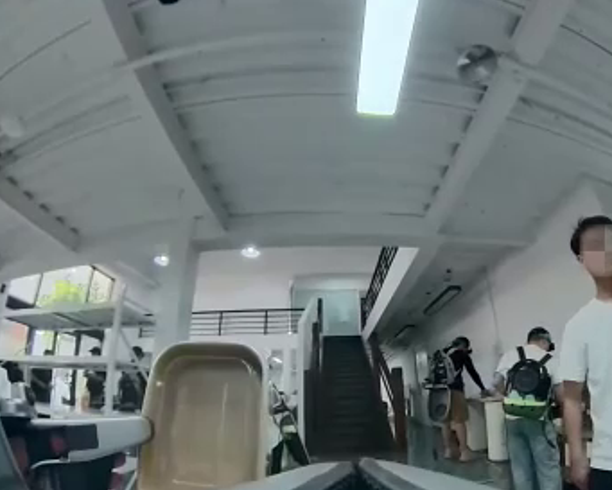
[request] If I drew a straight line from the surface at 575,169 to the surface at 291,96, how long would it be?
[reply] 2.61 m.
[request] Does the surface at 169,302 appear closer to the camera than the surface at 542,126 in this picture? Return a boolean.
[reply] False
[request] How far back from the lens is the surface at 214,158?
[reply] 2.39 m.
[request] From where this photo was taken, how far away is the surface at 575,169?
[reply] 1.93 m.
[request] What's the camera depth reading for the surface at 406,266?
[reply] 3.42 m.
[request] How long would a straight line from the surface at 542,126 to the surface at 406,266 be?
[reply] 2.22 m.
